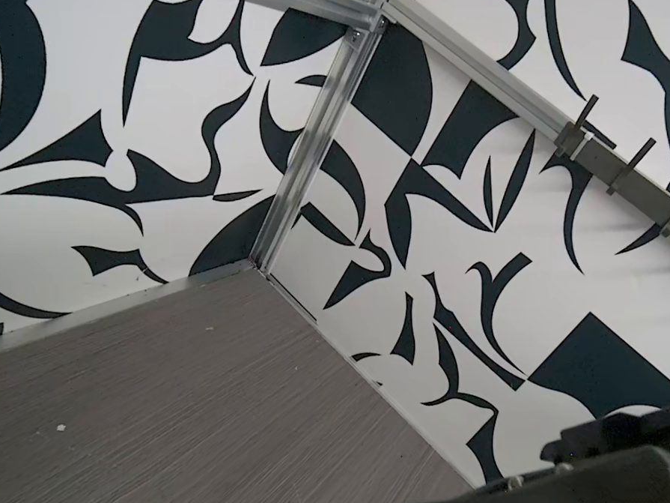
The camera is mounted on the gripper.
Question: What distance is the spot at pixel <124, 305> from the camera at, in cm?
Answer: 70.0 cm.

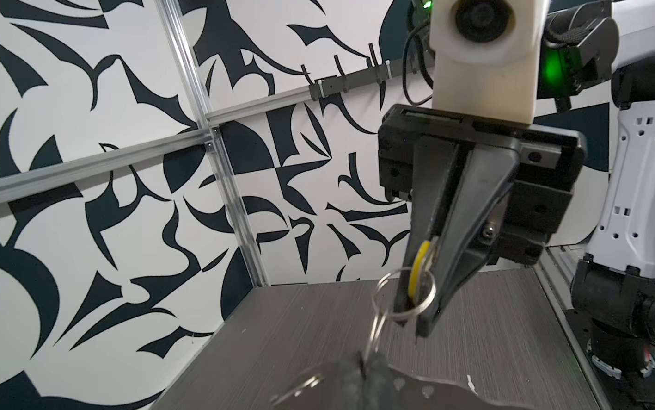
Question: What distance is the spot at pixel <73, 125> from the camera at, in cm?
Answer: 58.1 cm.

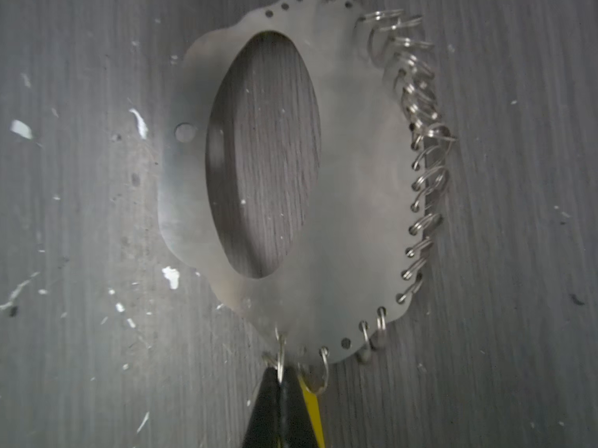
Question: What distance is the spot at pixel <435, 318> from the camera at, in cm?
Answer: 13.6 cm.

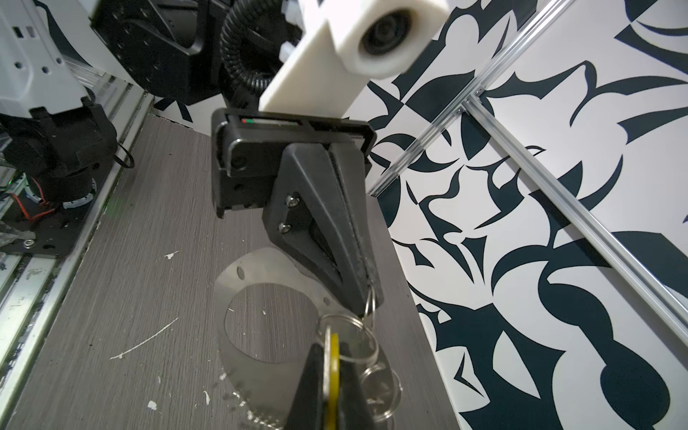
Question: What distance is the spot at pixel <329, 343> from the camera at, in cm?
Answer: 8.5 cm.

